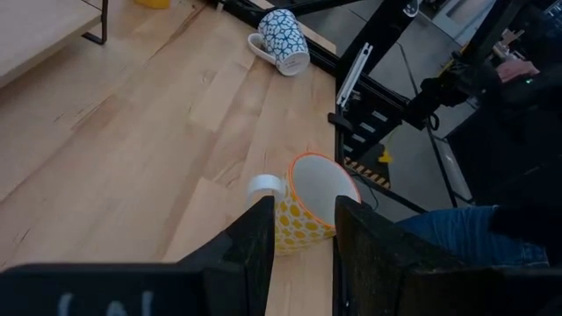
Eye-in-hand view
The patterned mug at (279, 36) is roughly 12.6 cm across.
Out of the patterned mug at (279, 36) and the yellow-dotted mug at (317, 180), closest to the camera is the yellow-dotted mug.
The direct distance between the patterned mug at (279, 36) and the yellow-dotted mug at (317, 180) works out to 35.0 cm.
